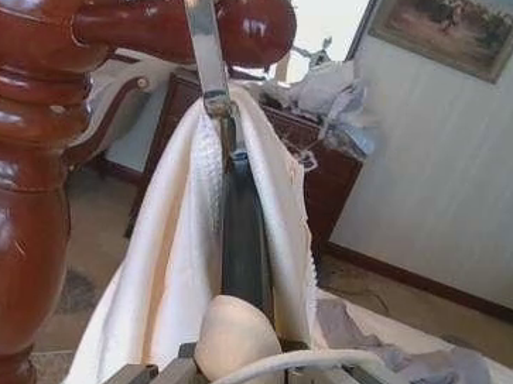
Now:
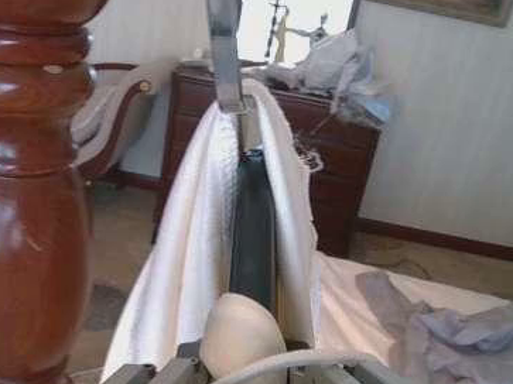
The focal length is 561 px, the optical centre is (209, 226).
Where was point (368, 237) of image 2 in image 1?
[335, 263]
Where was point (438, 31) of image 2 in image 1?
[432, 77]
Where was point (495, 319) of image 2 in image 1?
[437, 362]
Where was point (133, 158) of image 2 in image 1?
[119, 150]
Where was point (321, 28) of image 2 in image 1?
[323, 51]
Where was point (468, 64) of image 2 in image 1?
[455, 113]
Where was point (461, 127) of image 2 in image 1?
[439, 172]
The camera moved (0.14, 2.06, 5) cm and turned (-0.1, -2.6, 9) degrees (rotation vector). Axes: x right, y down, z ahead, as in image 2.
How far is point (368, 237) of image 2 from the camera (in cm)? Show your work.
Same point in image 1: (335, 263)
Lens distortion: small
Without the rotation = (335, 263) rotated by (0.1, 2.6, -9) degrees = (366, 240)
Parallax in y = 240 - 237 = 3 px, too small to triangulate
Estimated depth ≈ 349.6 cm
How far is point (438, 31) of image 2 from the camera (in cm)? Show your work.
Same point in image 1: (432, 77)
Lens distortion: small
Without the rotation = (432, 77) rotated by (0.1, 2.6, -9) degrees = (435, 38)
Parallax in y = 38 - 31 = 7 px, too small to triangulate
Estimated depth ≈ 305.8 cm
